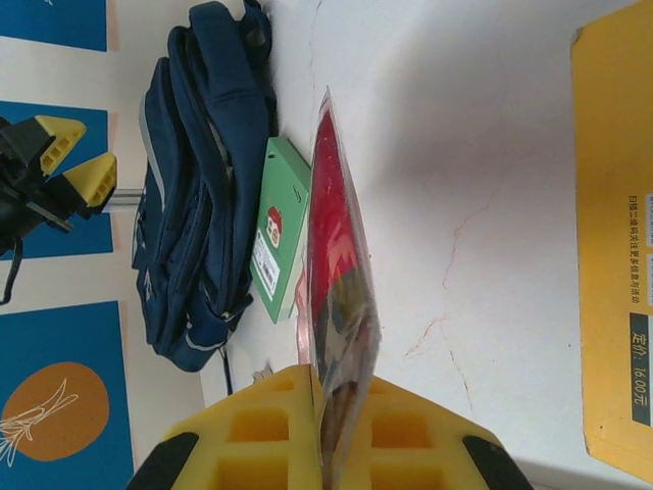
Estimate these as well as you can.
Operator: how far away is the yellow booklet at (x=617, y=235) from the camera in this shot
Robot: I'd say 12 centimeters.
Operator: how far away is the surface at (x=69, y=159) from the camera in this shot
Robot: I'd say 76 centimeters.
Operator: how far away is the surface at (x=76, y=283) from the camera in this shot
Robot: I'd say 80 centimeters.
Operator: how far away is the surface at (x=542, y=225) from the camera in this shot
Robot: I'd say 16 centimeters.
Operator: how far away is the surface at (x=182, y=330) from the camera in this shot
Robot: I'd say 51 centimeters.
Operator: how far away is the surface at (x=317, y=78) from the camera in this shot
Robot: I'd say 30 centimeters.
